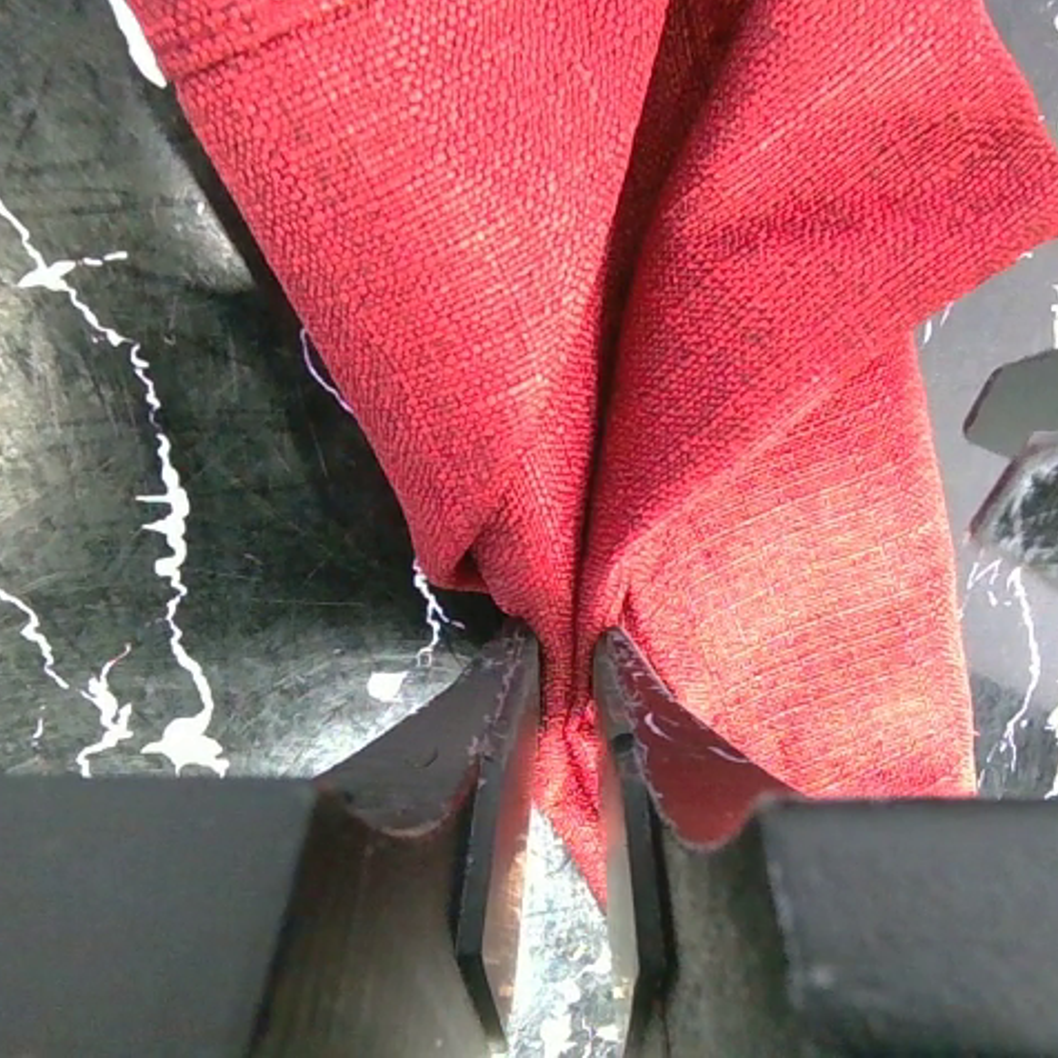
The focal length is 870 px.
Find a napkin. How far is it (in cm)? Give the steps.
Position in the image: (750, 392)
Edge pixels: (386, 474), (1049, 136)
Span in pixels = √((1049 - 386)² + (474 - 136)²) = 744 px
Physical span ≈ 9.6 cm
Distance = focal length · physical span / span in pixels = 870 · 9.6 / 744 = 11.2 cm
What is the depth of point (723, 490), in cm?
13.4
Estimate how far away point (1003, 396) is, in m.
0.136
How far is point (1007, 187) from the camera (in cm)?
11.1
